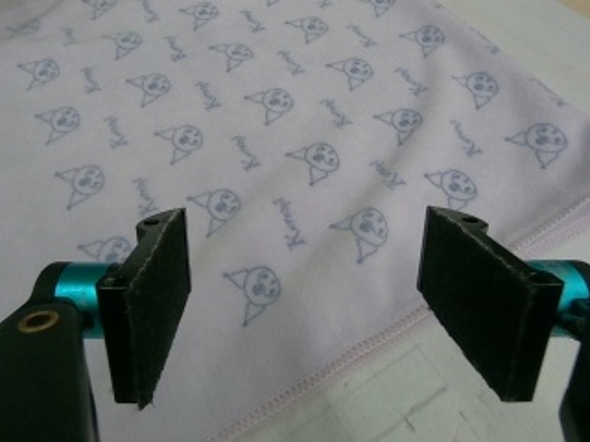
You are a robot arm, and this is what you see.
the surface at x=207, y=212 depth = 0.209 m
the surface at x=260, y=23 depth estimate = 0.295 m
front-most of the surface at x=502, y=249, the surface at x=585, y=216 = the surface at x=502, y=249
the surface at x=100, y=120 depth (from camera) = 0.243 m
